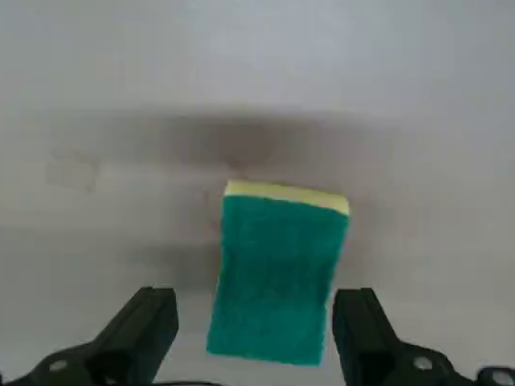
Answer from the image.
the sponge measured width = 59 mm
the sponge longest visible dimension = 101 mm
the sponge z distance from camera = 191 mm
